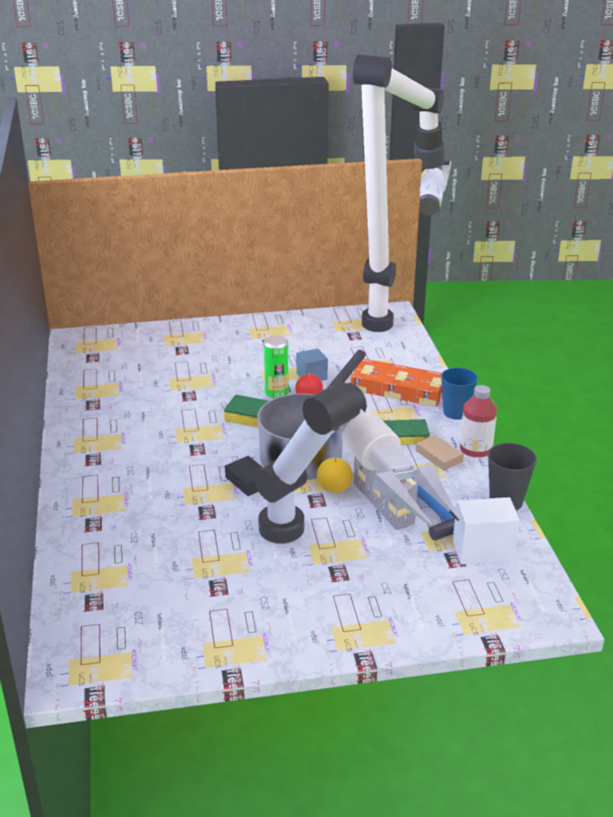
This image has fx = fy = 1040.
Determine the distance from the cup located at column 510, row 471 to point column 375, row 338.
0.72m.
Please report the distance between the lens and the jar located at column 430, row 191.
2.77m.
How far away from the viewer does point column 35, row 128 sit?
4.41m.
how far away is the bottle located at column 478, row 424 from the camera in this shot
2.04m.
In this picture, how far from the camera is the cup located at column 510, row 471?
1.87m.
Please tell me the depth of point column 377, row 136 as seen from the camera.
2.20m.
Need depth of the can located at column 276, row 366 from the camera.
2.22m.
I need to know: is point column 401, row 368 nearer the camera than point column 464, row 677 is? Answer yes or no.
Yes.
